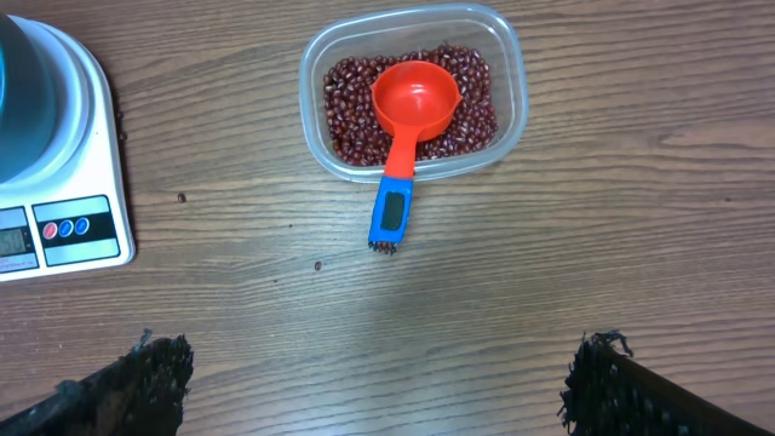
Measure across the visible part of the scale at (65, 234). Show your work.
Actual size ≈ 20.3 cm
Edge pixels: (67, 35), (67, 271)
Apparent size = 271 - 35 = 236 px
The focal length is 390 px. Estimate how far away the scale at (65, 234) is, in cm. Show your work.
Distance = focal length * actual size / apparent size = 390 * 20.3 / 236 = 33.5 cm
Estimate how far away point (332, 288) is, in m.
0.35
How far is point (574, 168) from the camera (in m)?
0.35
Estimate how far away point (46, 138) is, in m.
0.31
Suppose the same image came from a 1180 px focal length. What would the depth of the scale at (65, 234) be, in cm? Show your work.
Distance = focal length * actual size / apparent size = 1180 * 20.3 / 236 = 101.5 cm
